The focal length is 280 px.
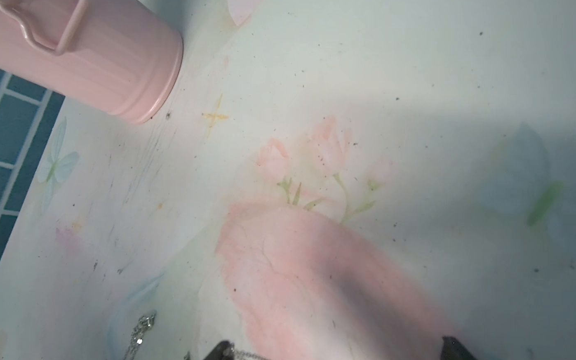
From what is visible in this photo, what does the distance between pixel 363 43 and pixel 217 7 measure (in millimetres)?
155

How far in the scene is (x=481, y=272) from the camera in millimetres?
91

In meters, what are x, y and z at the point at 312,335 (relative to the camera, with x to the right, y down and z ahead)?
(0.012, 0.067, 0.125)

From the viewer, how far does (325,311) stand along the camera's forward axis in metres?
0.12

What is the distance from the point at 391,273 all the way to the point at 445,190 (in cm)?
3.9

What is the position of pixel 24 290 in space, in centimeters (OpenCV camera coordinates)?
(-28.1, 11.3, 34.3)

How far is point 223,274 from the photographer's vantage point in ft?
0.55

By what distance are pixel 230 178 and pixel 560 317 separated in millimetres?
171

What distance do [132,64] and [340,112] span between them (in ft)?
0.57

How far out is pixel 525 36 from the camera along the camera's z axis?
10.1 centimetres

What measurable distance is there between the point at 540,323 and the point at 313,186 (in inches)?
4.09

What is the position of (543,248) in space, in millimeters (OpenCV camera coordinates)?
(87, 21, 81)

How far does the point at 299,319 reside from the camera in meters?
0.13

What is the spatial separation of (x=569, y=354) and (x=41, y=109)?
1.989 ft

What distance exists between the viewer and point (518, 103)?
0.10 metres

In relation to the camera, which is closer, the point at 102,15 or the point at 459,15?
the point at 459,15

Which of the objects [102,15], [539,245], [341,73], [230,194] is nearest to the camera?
[539,245]

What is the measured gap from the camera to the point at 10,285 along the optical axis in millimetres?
372

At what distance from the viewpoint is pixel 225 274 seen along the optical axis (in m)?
0.17

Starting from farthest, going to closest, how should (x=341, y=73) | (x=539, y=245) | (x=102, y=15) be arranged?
1. (x=102, y=15)
2. (x=341, y=73)
3. (x=539, y=245)

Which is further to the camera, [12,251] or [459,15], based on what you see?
[12,251]

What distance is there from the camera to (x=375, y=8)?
15.1 cm
